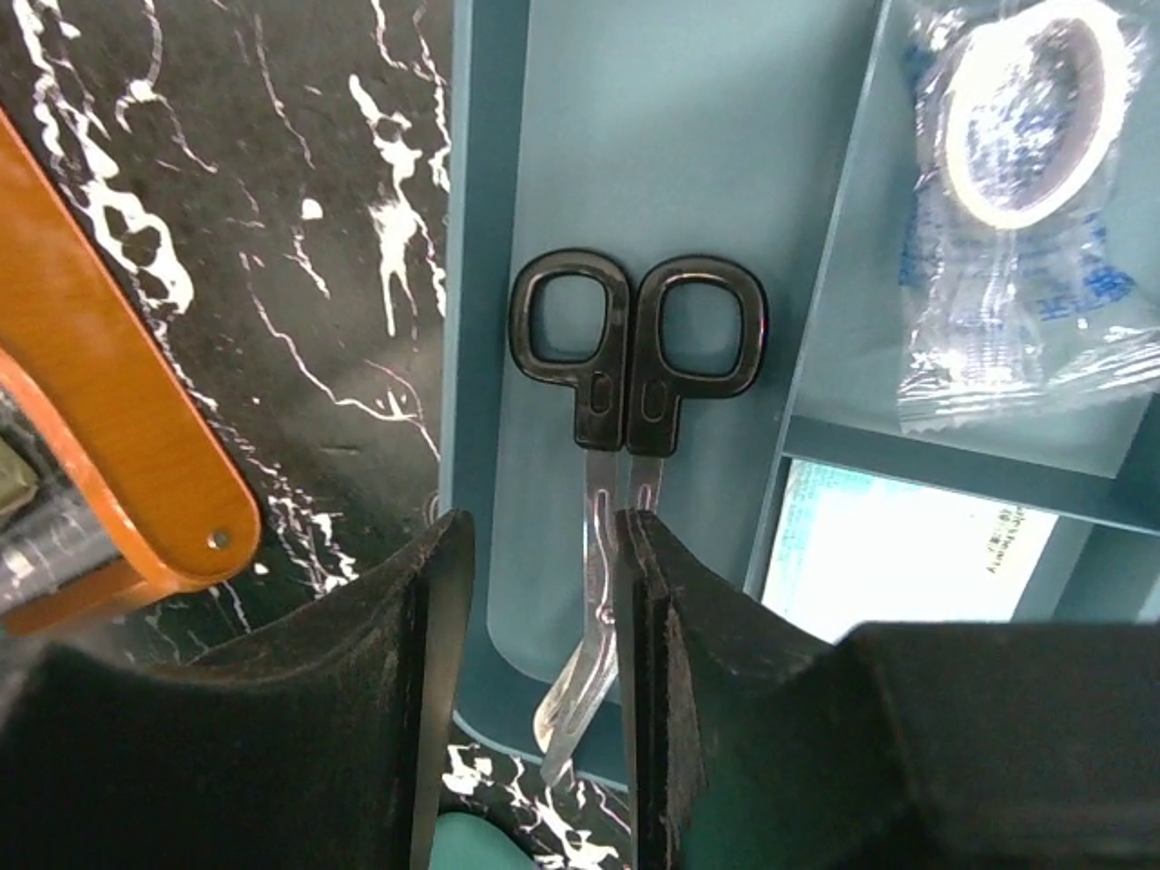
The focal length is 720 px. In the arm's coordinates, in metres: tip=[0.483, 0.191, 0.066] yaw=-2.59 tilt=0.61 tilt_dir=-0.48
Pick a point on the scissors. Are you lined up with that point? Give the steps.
Scissors: pixel (629, 390)
Where the gripper would land if lowered vertically: (595, 458)
Error right in the picture: about 0.008 m
Error up in the picture: about 0.019 m
Picture right, in the arm's axes = (cos(yaw), sin(yaw)) = (cos(-2.59), sin(-2.59)) = (-0.852, -0.524)
Picture up, in the arm's axes = (-sin(yaw), cos(yaw)) = (0.524, -0.852)
Move = error right * picture right + error up * picture up = 0.008 * (-0.852, -0.524) + 0.019 * (0.524, -0.852) = (0.003, -0.020) m
Goal = tip + move = (0.483, 0.191) + (0.003, -0.020) = (0.486, 0.171) m
Distance to move = sqrt(0.003^2 + (-0.020)^2) = 0.02022 m
Lined up (within 0.02 m)? 0.02022 >= 0.02, so no
